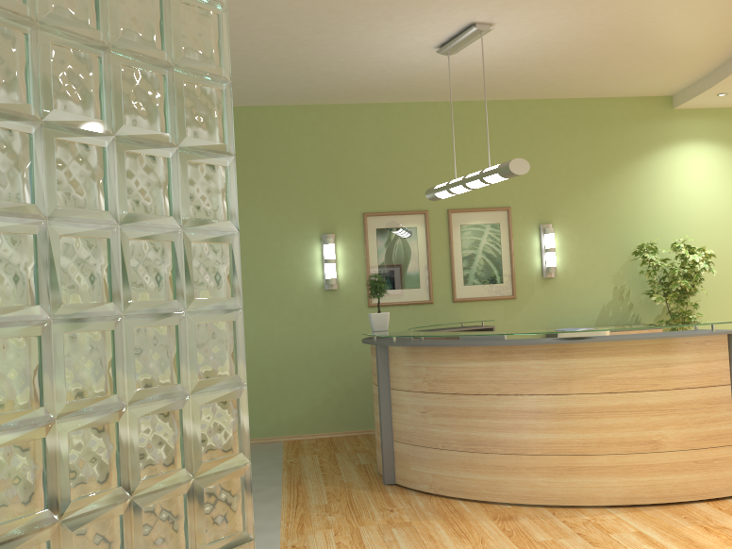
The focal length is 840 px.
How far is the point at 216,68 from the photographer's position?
7.15 ft

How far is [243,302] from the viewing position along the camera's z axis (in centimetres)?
872

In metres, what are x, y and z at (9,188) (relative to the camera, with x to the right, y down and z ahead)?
(-0.68, -0.17, 1.63)

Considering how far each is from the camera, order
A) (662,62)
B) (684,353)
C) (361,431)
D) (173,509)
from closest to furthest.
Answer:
(173,509) → (684,353) → (662,62) → (361,431)

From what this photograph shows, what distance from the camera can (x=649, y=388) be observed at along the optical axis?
5.24 m

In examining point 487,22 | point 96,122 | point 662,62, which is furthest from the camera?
point 662,62

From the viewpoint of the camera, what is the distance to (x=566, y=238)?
9.06m

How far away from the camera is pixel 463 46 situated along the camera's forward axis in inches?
270

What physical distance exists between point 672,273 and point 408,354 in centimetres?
390

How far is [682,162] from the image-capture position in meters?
9.22

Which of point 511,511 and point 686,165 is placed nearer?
point 511,511

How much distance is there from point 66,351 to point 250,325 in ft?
23.0

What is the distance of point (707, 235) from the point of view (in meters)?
9.22

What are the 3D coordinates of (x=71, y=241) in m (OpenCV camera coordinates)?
(-0.61, -0.07, 1.76)

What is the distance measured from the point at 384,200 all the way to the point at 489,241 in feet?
3.98

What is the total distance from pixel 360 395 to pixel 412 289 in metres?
1.25

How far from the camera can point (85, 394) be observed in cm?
177

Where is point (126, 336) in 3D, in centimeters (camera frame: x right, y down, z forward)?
(-53, 14, 188)

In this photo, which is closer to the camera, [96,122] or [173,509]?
[96,122]

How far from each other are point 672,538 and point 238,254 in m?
3.45

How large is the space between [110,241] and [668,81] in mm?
7919

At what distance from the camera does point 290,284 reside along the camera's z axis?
8.77 meters

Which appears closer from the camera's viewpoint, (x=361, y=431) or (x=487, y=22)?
(x=487, y=22)
